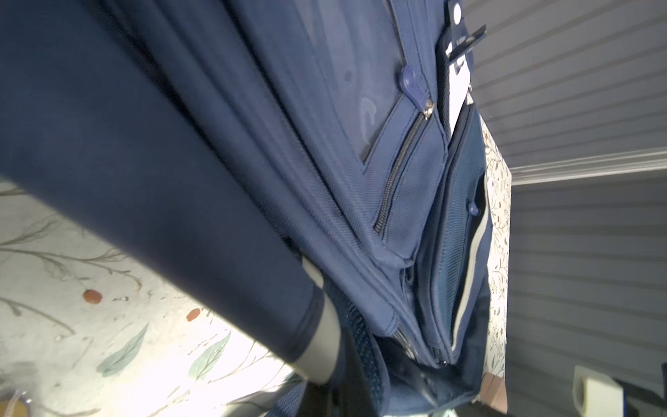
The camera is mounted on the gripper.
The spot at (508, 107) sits 22.0 inches from the camera.
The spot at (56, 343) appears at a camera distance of 4.4 inches.
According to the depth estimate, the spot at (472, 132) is 9.4 inches from the camera.
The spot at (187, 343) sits 5.7 inches from the camera.
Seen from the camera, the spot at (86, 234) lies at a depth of 4.7 inches.
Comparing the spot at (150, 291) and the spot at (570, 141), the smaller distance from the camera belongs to the spot at (150, 291).
